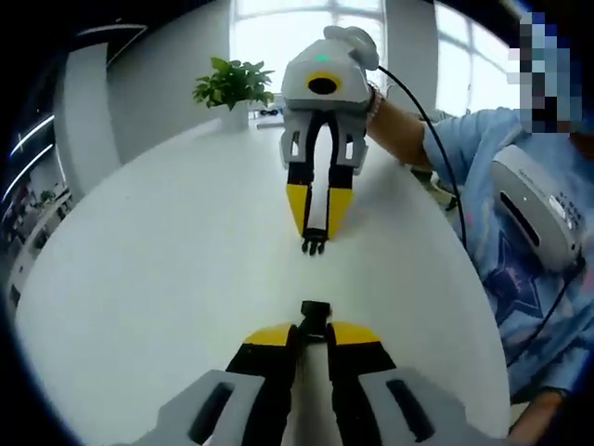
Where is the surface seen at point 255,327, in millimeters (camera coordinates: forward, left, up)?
(130, 37, -69)

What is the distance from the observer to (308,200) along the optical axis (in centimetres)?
18.4

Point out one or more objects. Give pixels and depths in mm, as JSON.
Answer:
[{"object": "buckle socket", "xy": [316, 319], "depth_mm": 122}, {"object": "white worktop", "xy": [139, 280], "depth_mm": 154}]

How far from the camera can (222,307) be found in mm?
142

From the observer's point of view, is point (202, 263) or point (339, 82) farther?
point (202, 263)

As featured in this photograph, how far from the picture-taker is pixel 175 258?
18.0cm

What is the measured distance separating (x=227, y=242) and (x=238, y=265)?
3.8 cm

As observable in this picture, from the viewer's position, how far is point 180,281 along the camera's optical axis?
0.159 m

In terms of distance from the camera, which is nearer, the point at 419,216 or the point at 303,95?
the point at 303,95

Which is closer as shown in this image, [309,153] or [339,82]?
[339,82]

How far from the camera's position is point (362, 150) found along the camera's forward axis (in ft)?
0.540

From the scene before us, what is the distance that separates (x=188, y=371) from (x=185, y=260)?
11.7 centimetres

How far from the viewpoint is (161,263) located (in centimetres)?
17.4

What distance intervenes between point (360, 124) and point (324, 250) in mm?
128

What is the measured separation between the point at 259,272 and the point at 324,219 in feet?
0.320

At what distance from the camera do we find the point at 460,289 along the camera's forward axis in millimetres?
141

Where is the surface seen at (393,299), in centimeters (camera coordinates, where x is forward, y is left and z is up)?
(14.4, -7.2, -5.4)

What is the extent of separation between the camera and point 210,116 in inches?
44.86
